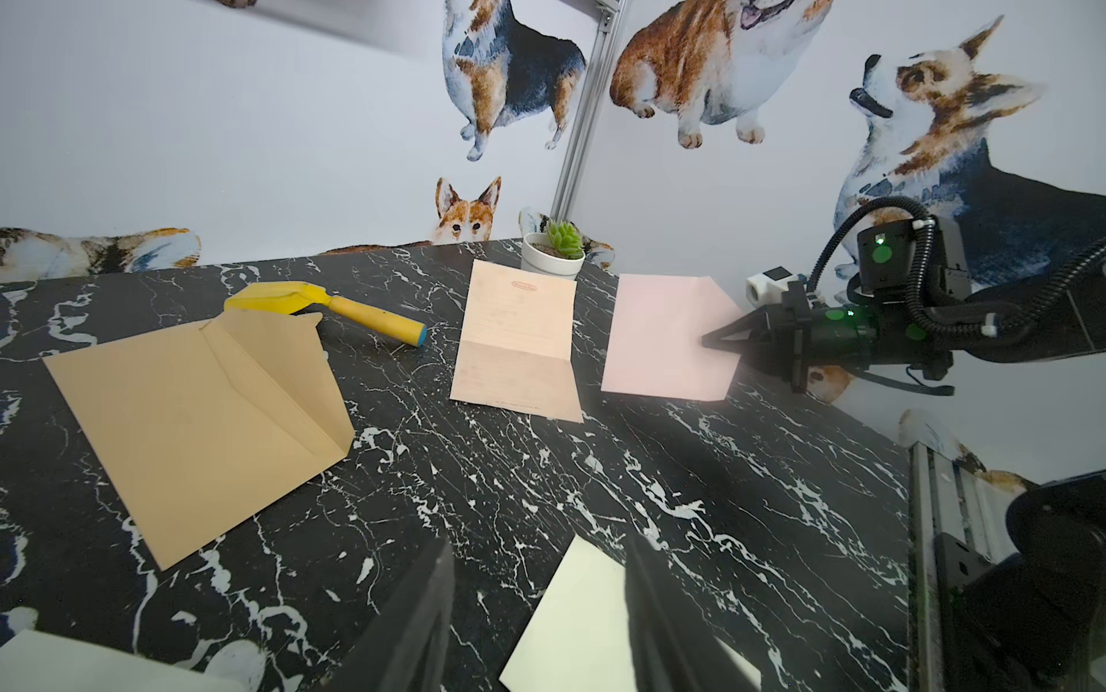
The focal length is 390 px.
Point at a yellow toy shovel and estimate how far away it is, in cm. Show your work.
Pixel: (274, 296)
Edges: (241, 291), (426, 327)
Size in pixels = √((426 - 241)² + (327 - 291)²) = 188 px
Physical size ≈ 19.0 cm
Distance = focal length · physical size / size in pixels = 390 · 19.0 / 188 = 39.4 cm
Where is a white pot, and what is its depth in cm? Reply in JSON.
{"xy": [539, 263], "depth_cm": 52.6}
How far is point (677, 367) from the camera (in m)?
0.413
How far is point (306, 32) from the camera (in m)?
0.443
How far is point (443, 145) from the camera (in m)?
0.625
